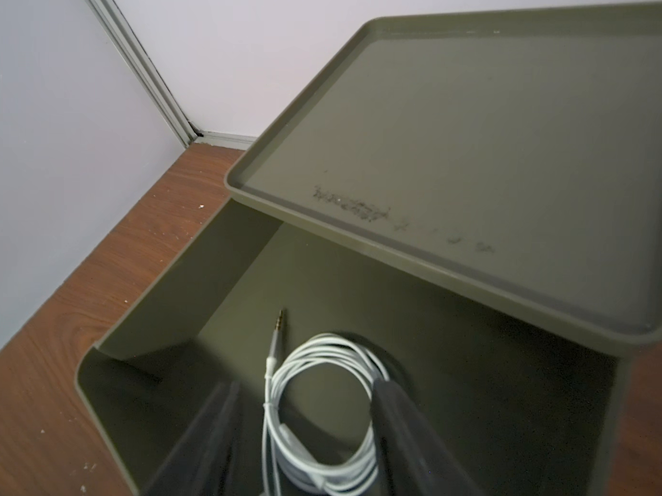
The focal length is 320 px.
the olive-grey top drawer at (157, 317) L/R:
left
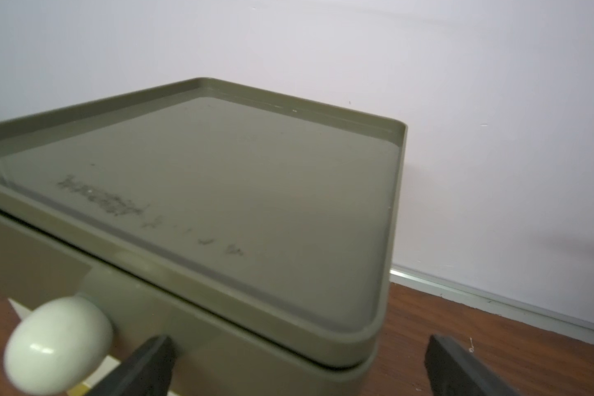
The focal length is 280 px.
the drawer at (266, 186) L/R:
left
